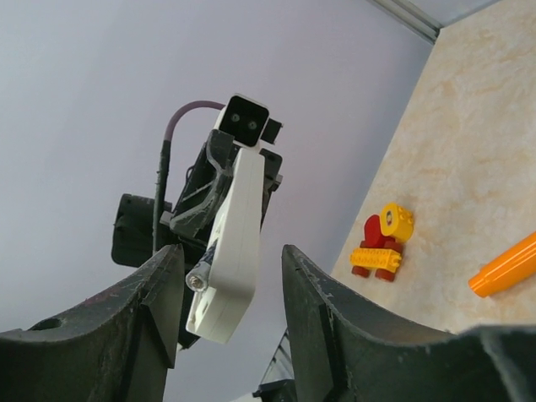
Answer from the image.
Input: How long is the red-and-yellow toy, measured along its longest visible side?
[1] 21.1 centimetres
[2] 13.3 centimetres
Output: [2]
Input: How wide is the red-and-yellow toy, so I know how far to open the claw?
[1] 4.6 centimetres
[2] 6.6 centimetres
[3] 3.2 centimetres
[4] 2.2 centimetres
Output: [2]
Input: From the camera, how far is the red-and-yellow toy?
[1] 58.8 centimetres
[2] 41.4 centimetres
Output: [1]
